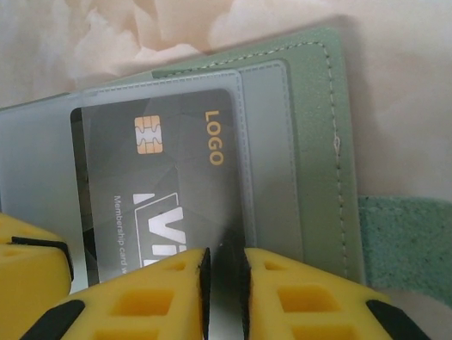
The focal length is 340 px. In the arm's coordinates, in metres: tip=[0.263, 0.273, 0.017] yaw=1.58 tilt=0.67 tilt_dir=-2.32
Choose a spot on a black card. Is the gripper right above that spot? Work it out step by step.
Black card: pixel (164, 168)
Spot straight below the gripper: (228, 264)
Error right in the image ≈ -0.020 m
Error up in the image ≈ 0.026 m
Image right, in the arm's axes = (cos(yaw), sin(yaw)) = (cos(1.58), sin(1.58)) = (-0.009, 1.000)
Image up, in the arm's axes = (-sin(yaw), cos(yaw)) = (-1.000, -0.009)
Move = error right × image right + error up × image up = -0.020 × (-0.009, 1.000) + 0.026 × (-1.000, -0.009) = (-0.026, -0.020) m
Goal = tip + move = (0.263, 0.273) + (-0.026, -0.020) = (0.237, 0.253) m
Length of the move = √((-0.026)² + (-0.020)²) = 0.033 m
Lined up (within 0.02 m)? 0.033 ≥ 0.02, so no
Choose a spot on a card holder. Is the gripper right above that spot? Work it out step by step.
Card holder: pixel (327, 151)
Spot straight below the gripper: (228, 264)
Error right in the image ≈ 0.026 m
Error up in the image ≈ 0.032 m
Image right, in the arm's axes = (cos(yaw), sin(yaw)) = (cos(1.58), sin(1.58)) = (-0.009, 1.000)
Image up, in the arm's axes = (-sin(yaw), cos(yaw)) = (-1.000, -0.009)
Move = error right × image right + error up × image up = 0.026 × (-0.009, 1.000) + 0.032 × (-1.000, -0.009) = (-0.032, 0.026) m
Goal = tip + move = (0.263, 0.273) + (-0.032, 0.026) = (0.231, 0.299) m
Length of the move = √((-0.032)² + 0.026²) = 0.041 m
Lined up (within 0.02 m)? 0.041 ≥ 0.02, so no
